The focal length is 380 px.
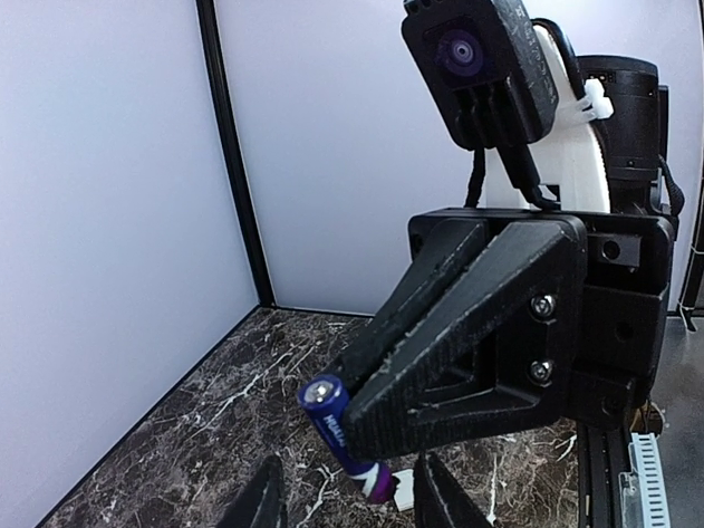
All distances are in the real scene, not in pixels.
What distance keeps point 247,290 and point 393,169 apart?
18.73 inches

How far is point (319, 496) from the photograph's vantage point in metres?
0.439

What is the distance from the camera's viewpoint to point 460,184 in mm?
715

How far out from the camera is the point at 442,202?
74.5cm

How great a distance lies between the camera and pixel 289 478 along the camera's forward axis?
0.470 meters

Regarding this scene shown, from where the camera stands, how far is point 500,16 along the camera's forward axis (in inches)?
3.27

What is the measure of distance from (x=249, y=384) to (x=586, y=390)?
655 mm

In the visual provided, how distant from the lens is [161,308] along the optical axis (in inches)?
27.02

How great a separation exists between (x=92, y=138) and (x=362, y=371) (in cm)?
66.7

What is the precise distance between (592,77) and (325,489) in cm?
51.6

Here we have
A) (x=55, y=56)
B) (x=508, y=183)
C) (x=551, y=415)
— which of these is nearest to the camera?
(x=551, y=415)

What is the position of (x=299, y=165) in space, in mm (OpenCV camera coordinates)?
(-116, -219, 829)

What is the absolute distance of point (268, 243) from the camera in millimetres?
955

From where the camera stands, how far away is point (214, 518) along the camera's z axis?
0.410 m

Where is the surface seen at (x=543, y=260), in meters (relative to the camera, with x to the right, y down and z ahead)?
(0.050, -0.001, 0.091)

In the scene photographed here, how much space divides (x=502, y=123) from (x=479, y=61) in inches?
0.76

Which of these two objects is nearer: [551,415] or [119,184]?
[551,415]

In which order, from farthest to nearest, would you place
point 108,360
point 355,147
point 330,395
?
1. point 355,147
2. point 108,360
3. point 330,395

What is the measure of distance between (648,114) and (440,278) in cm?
13.8

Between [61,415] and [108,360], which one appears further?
[108,360]

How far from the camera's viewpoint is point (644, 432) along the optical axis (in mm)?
407

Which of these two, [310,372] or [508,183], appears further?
[310,372]

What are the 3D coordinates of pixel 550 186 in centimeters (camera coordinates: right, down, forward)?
(7.1, -2.7, 12.2)
